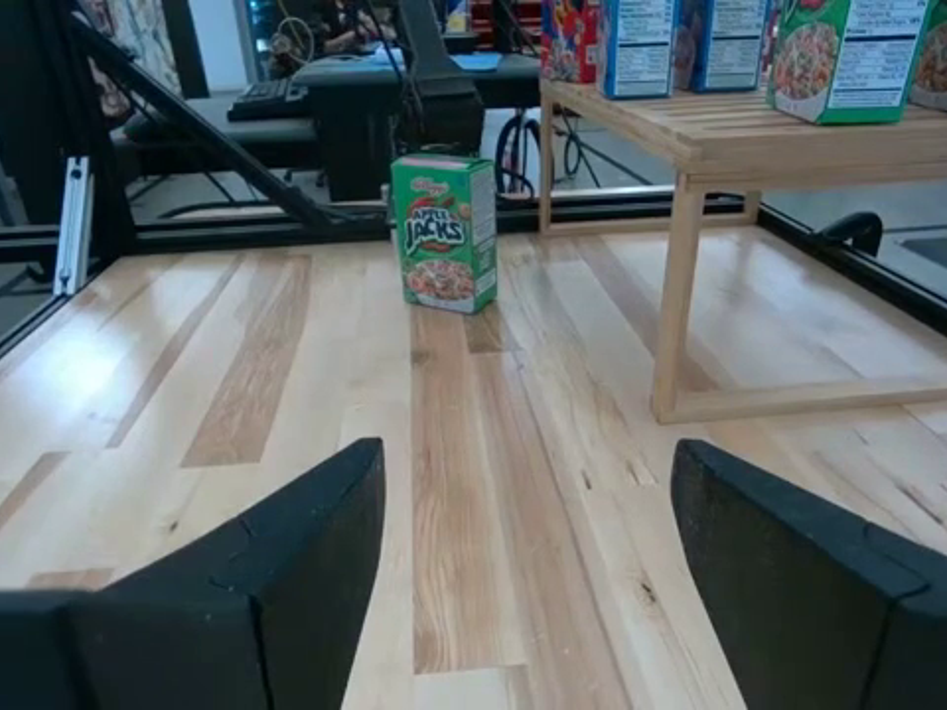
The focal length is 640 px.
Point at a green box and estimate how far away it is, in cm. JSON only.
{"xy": [845, 58], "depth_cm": 30.8}
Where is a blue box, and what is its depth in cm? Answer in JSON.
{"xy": [634, 58], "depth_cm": 43.3}
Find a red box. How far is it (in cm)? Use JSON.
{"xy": [577, 70], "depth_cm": 56.1}
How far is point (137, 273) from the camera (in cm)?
66.6
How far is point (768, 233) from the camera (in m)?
0.715
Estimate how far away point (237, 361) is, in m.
0.488
